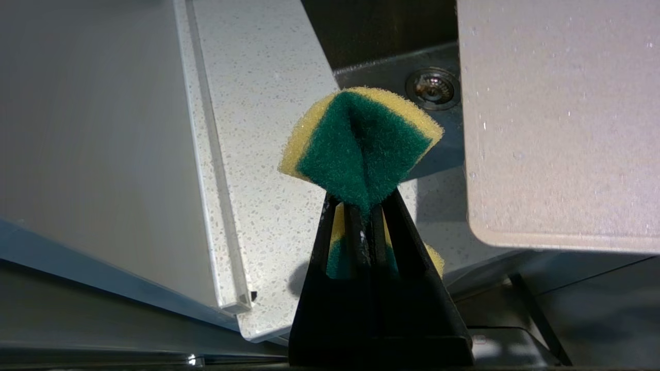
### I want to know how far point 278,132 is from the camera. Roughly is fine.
Depth: 15 inches.

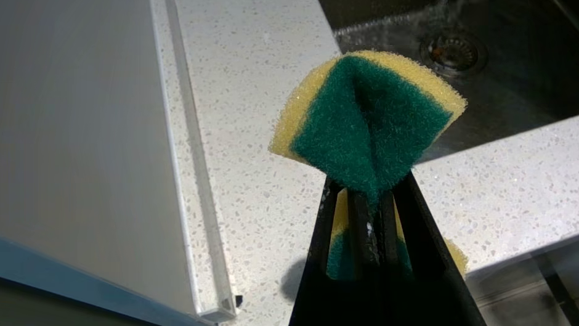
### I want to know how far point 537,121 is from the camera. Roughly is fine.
Depth: 24 inches.

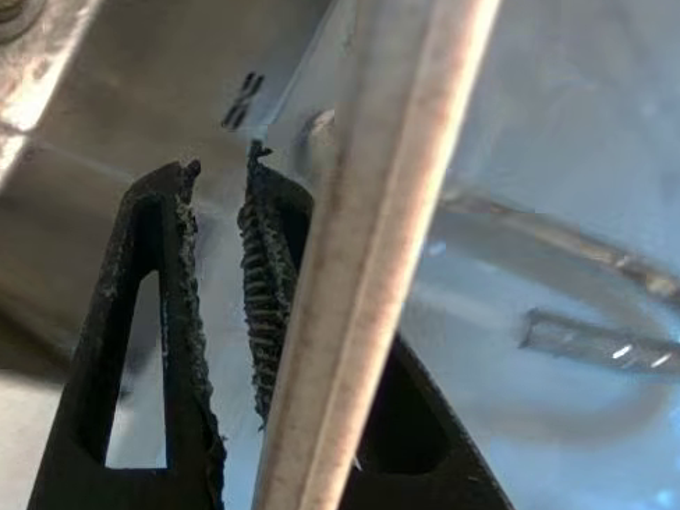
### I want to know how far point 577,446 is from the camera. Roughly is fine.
Depth: 28 inches.

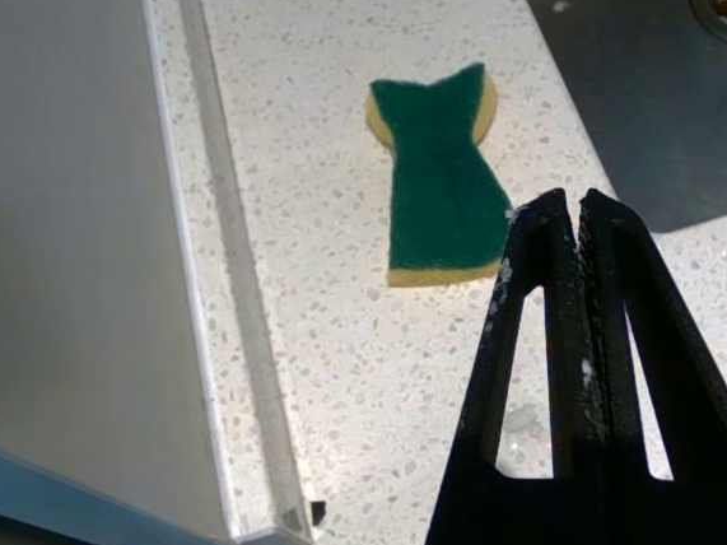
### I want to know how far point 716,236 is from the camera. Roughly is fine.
Depth: 13 inches.

